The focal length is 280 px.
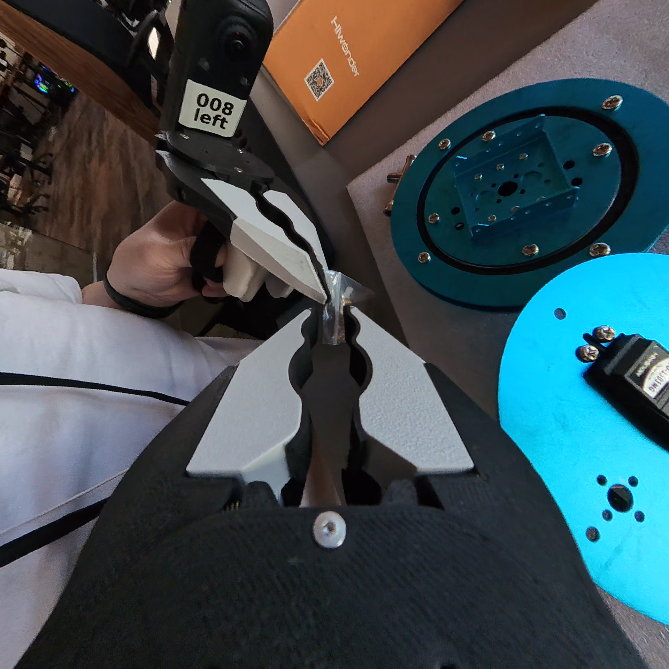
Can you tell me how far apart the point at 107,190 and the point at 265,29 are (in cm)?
390.9

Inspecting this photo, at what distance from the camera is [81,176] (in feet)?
12.111

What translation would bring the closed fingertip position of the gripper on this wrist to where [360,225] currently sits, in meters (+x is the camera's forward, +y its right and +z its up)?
(0.074, 0.023, 0.075)

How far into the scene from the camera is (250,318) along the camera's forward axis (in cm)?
25.3

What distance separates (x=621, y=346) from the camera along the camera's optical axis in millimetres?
95

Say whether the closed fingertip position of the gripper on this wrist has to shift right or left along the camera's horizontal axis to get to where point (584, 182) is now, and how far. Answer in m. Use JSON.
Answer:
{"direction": "right", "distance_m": 0.112}

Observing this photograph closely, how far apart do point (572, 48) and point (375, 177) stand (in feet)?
0.436

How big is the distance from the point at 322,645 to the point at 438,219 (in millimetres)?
166

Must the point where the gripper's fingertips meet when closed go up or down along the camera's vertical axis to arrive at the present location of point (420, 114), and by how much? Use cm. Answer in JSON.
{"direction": "up", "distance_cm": 16.0}

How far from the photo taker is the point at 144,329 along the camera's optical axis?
0.233 m

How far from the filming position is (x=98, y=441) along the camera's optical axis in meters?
0.172

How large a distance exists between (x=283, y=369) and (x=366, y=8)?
270 mm

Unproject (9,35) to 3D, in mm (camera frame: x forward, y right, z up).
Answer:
(1457, -1685, 1555)

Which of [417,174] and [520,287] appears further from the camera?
[417,174]

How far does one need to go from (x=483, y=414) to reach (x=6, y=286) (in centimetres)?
31.5

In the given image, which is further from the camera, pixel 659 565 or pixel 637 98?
pixel 637 98

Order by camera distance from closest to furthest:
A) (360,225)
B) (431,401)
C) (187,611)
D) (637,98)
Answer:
(187,611), (431,401), (637,98), (360,225)

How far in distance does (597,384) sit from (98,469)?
24.9 centimetres

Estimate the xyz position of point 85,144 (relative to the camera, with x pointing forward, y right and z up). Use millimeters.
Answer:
(3982, -3527, 2696)

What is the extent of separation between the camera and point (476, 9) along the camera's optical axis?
0.217m

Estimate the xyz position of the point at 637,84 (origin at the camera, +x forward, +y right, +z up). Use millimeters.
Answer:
(149, 161, 133)

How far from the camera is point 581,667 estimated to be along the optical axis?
37mm

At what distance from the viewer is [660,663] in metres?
0.103

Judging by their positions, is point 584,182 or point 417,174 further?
point 417,174

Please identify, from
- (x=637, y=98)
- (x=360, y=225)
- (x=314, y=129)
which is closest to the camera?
(x=637, y=98)

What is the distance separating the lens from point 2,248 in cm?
223.3

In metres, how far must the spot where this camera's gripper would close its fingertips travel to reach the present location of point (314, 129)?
0.199
